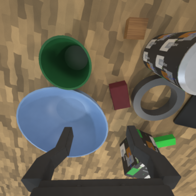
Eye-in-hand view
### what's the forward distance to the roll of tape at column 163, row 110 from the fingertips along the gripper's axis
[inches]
4.1

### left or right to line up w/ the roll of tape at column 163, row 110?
right

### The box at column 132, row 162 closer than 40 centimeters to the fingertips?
yes

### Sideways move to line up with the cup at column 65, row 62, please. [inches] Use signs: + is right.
-2.7

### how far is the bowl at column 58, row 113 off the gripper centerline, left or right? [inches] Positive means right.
-4.1

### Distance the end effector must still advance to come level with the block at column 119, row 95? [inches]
3.7

